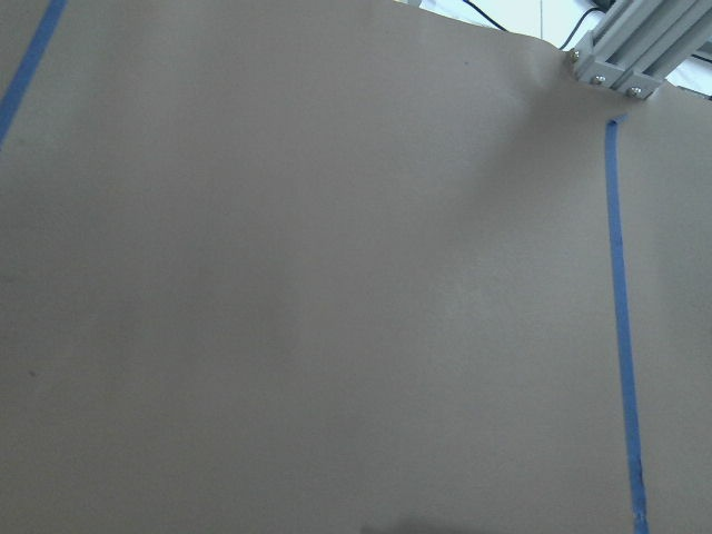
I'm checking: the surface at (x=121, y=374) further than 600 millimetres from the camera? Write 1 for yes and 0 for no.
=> 0
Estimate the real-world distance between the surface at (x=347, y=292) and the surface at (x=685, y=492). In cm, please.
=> Somewhere around 24 centimetres.
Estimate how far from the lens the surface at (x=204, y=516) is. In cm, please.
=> Roughly 25 centimetres from the viewpoint.
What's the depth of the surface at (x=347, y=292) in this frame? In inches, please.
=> The depth is 12 inches.
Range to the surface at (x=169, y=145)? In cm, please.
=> Its depth is about 32 centimetres.
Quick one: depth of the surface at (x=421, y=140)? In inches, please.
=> The depth is 14 inches.
